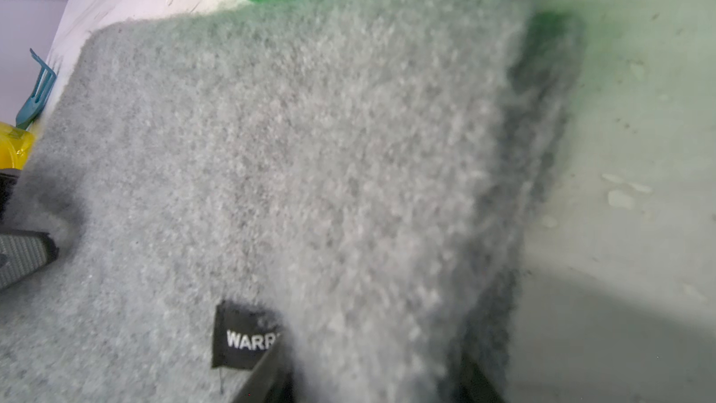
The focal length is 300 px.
TCP approach distance the black woven label near column 243, row 337 (inches) = 0.3
left/right shift for the black woven label near column 243, row 337 (inches) = left by 1.7
